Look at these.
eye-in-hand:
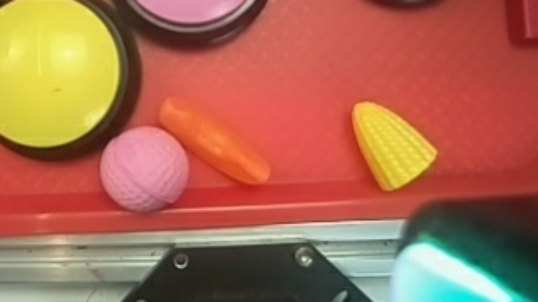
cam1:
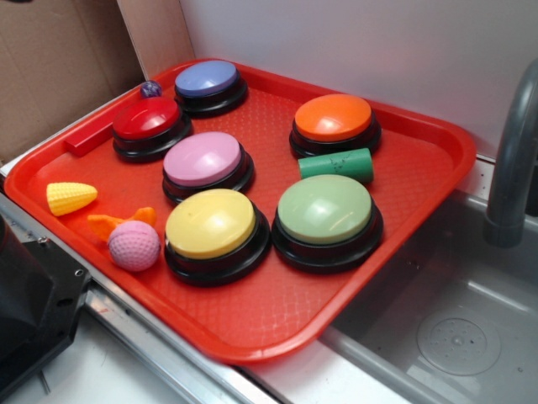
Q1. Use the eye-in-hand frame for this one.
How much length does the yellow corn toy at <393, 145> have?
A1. roughly 4.4 cm

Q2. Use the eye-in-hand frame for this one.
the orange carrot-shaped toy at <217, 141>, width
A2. roughly 2.0 cm

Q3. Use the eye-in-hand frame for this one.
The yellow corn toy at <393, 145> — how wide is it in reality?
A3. roughly 2.8 cm

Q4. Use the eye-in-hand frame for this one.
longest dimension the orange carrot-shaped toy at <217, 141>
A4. roughly 6.1 cm

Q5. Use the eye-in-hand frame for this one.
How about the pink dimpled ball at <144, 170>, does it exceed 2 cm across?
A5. yep

